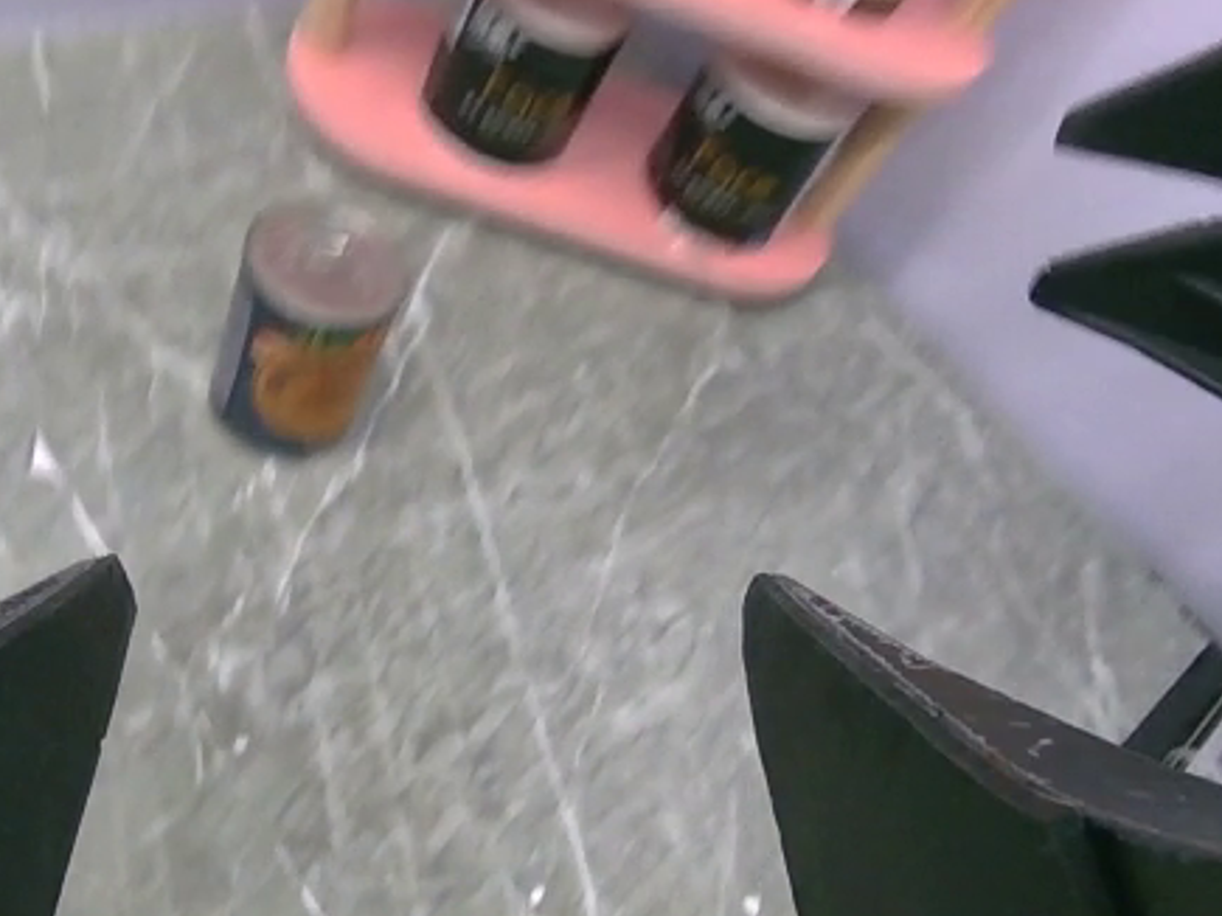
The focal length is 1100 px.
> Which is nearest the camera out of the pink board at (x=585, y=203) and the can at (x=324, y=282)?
The can
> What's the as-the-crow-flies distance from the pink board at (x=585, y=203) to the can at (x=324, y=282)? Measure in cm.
27.9 cm
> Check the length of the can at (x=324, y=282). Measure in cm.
12.0 cm
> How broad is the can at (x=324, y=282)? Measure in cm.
6.8 cm
